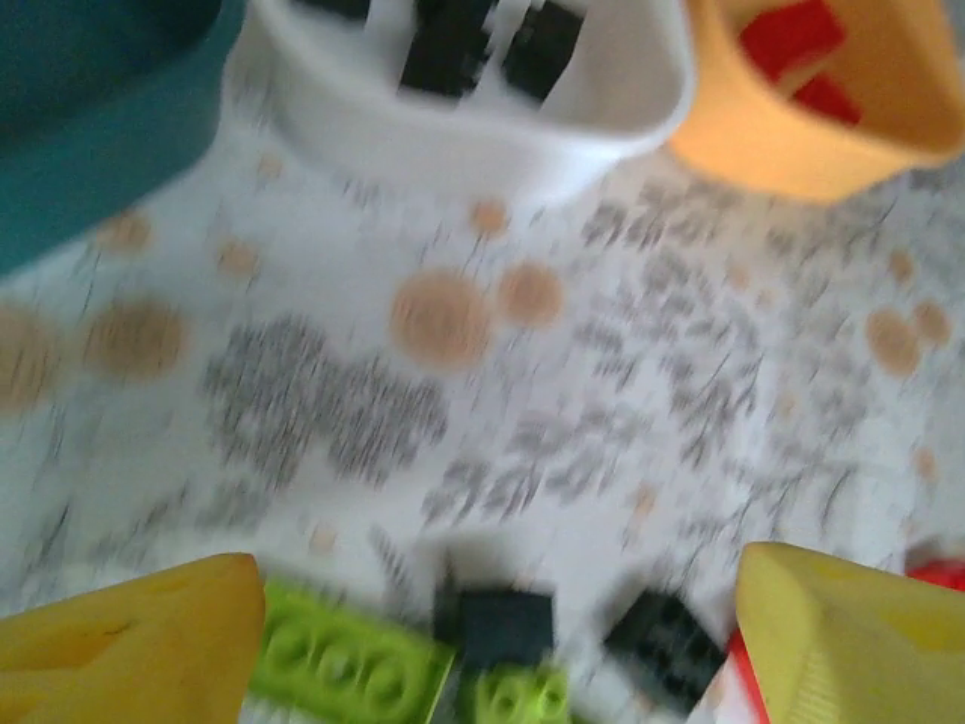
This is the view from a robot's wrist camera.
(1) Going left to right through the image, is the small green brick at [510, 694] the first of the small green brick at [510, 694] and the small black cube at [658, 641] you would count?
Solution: yes
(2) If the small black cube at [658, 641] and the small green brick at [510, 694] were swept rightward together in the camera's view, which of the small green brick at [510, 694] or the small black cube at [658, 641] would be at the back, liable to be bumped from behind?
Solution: the small green brick
